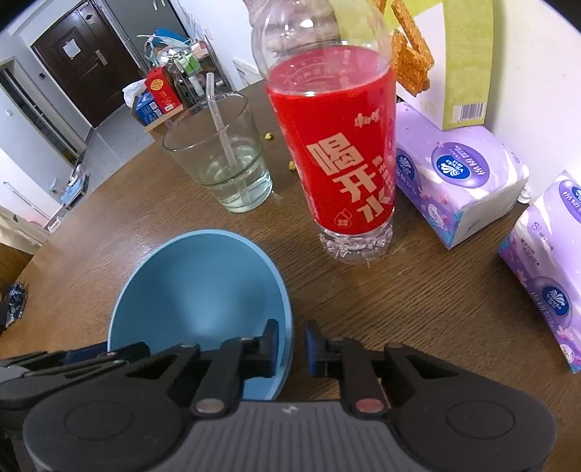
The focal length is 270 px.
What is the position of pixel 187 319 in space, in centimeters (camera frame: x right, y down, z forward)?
(-8.6, 6.8, 20.6)

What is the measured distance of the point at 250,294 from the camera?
0.646ft

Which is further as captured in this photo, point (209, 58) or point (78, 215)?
point (209, 58)

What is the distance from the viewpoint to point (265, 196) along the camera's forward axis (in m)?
0.298

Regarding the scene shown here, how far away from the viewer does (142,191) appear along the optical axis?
1.303ft

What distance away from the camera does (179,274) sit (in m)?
0.214

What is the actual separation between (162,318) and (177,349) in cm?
14.0

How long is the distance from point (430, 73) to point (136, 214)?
0.411 m

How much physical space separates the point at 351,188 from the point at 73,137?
4.660m

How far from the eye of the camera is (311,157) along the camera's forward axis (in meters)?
0.135

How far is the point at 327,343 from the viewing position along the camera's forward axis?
10.3 cm

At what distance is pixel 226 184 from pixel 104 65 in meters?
4.879

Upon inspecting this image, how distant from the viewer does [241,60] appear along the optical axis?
105.1 cm

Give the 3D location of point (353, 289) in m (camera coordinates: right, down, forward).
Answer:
(0.053, 0.044, 0.221)

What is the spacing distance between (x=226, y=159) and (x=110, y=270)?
24.5 cm

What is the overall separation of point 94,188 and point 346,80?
117.85 inches

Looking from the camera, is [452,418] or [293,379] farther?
[293,379]

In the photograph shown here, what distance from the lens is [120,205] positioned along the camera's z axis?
403 mm

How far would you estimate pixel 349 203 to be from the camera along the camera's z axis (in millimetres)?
159

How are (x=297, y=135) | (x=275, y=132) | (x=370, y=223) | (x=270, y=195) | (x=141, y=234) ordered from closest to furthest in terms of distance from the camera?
(x=297, y=135) → (x=370, y=223) → (x=270, y=195) → (x=141, y=234) → (x=275, y=132)

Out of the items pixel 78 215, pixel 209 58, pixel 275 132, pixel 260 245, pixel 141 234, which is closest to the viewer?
pixel 260 245

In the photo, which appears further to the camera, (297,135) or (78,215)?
(78,215)

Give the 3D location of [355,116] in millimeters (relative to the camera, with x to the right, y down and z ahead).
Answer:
(28, -53, 110)
